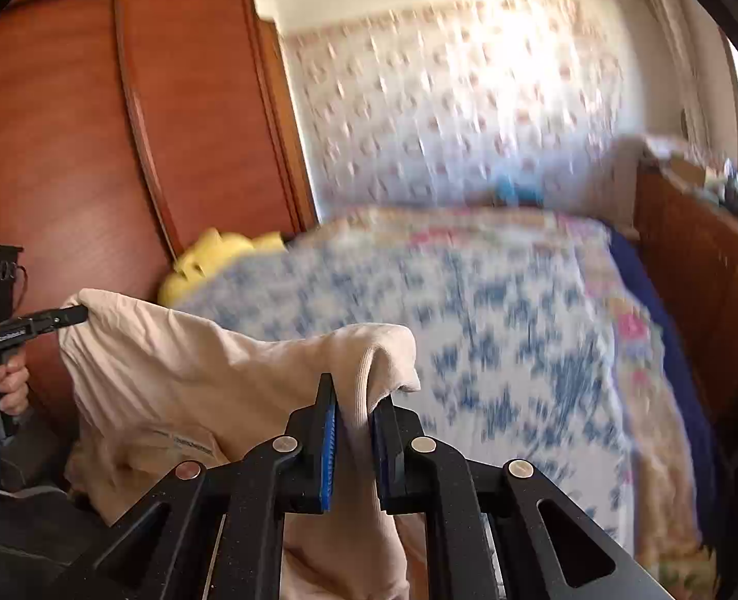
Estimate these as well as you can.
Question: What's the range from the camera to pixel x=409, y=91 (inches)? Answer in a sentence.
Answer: Pixel x=409, y=91 sits 68.6in from the camera.

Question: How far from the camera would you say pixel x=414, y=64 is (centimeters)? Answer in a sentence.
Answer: Pixel x=414, y=64 sits 162.3cm from the camera.

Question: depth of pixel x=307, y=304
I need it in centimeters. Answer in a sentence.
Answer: Looking through the camera, pixel x=307, y=304 is about 45.9cm away.

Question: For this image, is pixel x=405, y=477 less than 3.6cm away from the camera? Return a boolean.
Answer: False

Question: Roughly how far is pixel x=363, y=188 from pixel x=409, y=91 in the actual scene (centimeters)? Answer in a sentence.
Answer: The 3D distance between pixel x=363, y=188 and pixel x=409, y=91 comes to 78.7cm.

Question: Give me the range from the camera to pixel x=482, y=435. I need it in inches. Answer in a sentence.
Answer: In camera coordinates, pixel x=482, y=435 has a depth of 9.3in.

